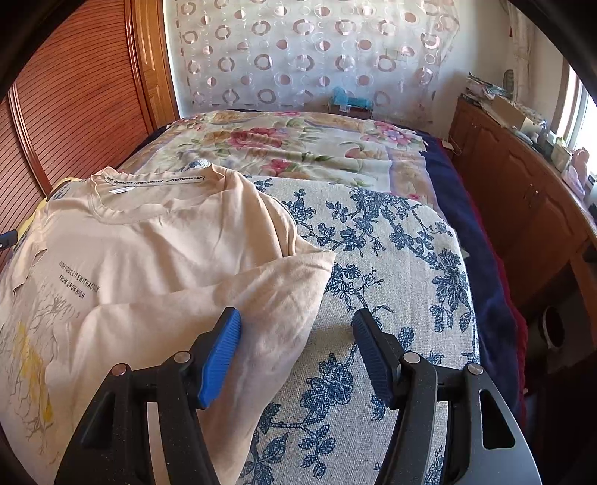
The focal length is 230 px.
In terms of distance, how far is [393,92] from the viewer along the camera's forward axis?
1.335 m

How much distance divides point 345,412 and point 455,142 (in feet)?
6.636

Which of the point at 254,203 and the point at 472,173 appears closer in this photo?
the point at 254,203

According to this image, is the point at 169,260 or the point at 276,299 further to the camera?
the point at 169,260

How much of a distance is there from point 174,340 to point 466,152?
6.197ft

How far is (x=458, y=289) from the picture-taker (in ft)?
0.484

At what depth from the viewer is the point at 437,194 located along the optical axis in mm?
675

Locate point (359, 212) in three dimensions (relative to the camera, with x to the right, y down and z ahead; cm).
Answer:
(5.5, -3.8, 20.1)

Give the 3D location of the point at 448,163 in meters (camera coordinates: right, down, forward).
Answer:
(0.682, -0.416, 0.841)

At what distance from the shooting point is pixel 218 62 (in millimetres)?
1331

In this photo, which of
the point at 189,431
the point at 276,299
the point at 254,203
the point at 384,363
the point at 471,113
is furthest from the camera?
the point at 471,113

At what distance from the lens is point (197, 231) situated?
0.176 m

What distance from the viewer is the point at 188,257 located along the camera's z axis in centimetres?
15.8

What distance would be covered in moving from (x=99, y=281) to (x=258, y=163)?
27.07 inches

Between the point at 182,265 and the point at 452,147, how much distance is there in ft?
6.636

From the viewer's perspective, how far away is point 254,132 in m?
0.927

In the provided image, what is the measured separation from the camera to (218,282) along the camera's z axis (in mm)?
144

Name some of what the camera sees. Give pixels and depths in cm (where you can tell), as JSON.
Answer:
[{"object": "T-shirt", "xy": [149, 254], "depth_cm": 16.2}, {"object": "wooden cabinet", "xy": [522, 194]}, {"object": "blue-flowered bedspread", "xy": [392, 261], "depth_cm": 16.6}]
